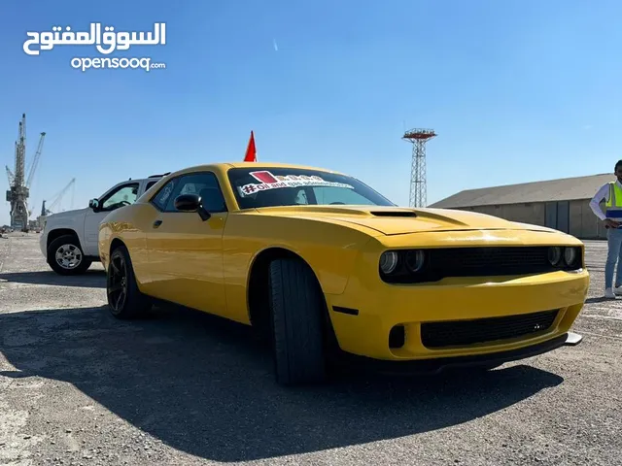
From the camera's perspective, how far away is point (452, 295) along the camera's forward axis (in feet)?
8.34

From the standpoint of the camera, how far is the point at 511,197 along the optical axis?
148ft

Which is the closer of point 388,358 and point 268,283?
point 388,358

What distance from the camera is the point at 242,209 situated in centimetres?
357

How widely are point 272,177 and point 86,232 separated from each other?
20.2 feet

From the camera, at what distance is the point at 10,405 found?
2717 millimetres

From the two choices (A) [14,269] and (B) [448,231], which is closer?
(B) [448,231]

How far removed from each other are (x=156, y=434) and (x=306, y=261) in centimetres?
109

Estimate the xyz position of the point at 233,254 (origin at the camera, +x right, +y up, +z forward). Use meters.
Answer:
(-0.49, -0.14, 3.41)

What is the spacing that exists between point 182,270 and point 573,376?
274 cm

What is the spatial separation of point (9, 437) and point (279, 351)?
129cm

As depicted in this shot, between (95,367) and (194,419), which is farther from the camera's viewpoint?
(95,367)

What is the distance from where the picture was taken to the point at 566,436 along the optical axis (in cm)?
233

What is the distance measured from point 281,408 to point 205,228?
153 cm

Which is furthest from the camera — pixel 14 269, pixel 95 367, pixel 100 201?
pixel 14 269

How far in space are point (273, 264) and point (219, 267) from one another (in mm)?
728

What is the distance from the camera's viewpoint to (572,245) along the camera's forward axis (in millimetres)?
3133

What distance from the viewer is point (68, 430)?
94.2 inches

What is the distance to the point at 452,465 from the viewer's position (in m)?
2.05

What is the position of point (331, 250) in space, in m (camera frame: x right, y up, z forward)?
(0.10, -0.09, 2.70)

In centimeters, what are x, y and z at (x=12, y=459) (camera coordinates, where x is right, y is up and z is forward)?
(-116, -88, 209)

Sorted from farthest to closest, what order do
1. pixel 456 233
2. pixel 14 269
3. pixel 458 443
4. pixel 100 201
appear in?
pixel 14 269
pixel 100 201
pixel 456 233
pixel 458 443

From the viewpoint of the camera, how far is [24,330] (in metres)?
4.52
